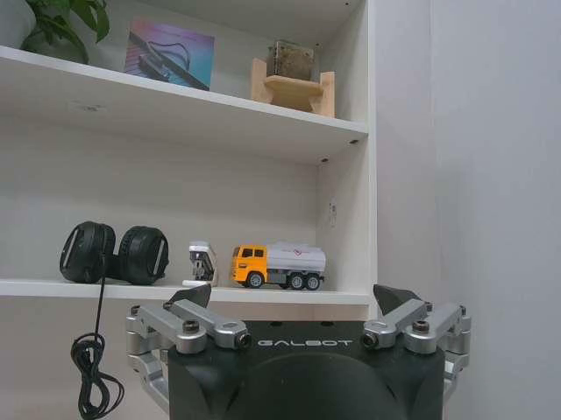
Give the 3D distance separating the spot at (420, 213) and the spot at (372, 195). Answer in millimetres. Leave out the unit. Answer: 419
closer to camera: the spot at (332, 119) or the spot at (420, 213)? Answer: spot at (332, 119)
Can you tell how far the spot at (232, 77) is from the camera? Answer in millimetres. Leave out the unit. Answer: 900
please estimate depth for the spot at (372, 195)
Answer in millimetres. Leave out the unit. Answer: 693
Not the pixel distance, the real one: how far is the spot at (118, 313) from the spot at (232, 77)? Answer in millimetres. Leave out the unit. Answer: 633
Range to the spot at (118, 313)? Answer in millimetres. Leave out the unit. Answer: 713
Would you say the spot at (114, 388) sits under 390 millimeters away from the camera? Answer: no
camera to the spot at (545, 368) distance pls
Answer in millimetres. Leave out the unit. Answer: 720
